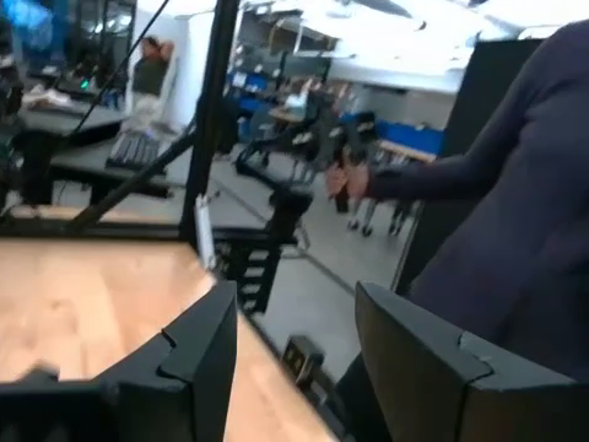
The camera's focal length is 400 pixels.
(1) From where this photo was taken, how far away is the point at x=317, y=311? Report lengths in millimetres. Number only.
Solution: 2554
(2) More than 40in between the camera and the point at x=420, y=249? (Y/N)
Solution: Y.
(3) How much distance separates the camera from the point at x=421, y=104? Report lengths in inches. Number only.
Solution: 190.0
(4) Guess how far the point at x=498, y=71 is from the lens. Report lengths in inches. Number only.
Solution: 88.4
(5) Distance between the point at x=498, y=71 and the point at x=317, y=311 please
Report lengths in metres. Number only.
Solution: 1.713
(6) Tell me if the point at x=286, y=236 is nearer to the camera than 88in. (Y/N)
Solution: Y.
